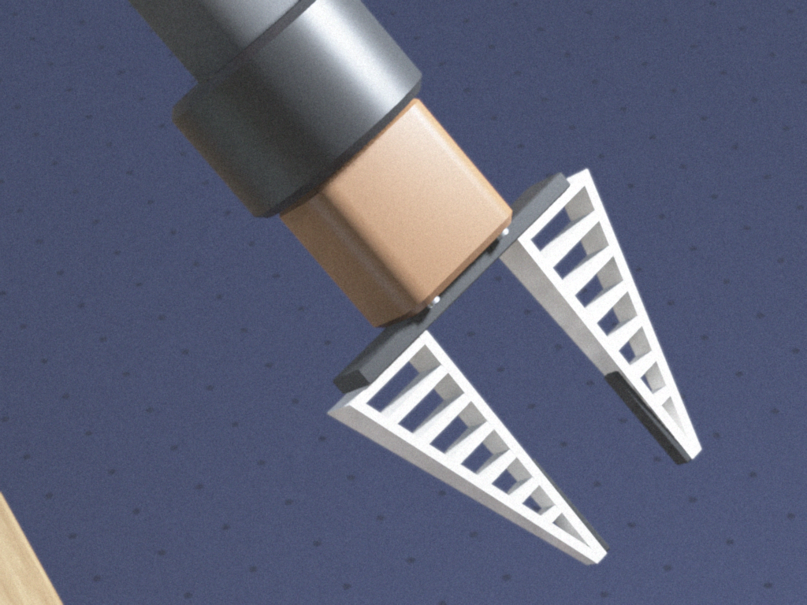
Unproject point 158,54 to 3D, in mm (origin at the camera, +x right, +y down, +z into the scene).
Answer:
(-231, -233, 2465)

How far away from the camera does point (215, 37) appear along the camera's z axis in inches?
31.44

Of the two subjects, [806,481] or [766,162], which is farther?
[766,162]

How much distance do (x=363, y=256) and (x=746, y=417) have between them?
1224mm

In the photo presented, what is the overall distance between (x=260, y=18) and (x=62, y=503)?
4.041ft

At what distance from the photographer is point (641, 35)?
7.924 feet

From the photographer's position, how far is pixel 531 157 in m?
2.282

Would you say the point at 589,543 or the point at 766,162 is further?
the point at 766,162

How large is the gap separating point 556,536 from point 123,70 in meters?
1.677

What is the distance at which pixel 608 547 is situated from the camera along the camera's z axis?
32.87 inches

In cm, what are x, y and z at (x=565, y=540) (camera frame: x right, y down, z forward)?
(5.1, 7.5, 82.8)

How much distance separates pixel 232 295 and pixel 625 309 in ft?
4.361

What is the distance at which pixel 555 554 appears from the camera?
1897 millimetres

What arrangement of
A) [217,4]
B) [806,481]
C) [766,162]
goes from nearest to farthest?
[217,4] → [806,481] → [766,162]

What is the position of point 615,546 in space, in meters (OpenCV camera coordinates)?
(0.153, 0.177, 1.898)

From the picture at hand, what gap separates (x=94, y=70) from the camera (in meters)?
2.454

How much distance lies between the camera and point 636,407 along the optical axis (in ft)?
2.793

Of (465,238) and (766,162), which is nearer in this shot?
(465,238)

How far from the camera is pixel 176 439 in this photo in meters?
2.034

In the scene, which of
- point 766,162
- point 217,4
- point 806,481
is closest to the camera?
point 217,4

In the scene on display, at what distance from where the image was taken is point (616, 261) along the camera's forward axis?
85.1 centimetres

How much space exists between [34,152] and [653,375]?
156.4cm

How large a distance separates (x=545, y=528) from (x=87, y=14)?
1777 mm
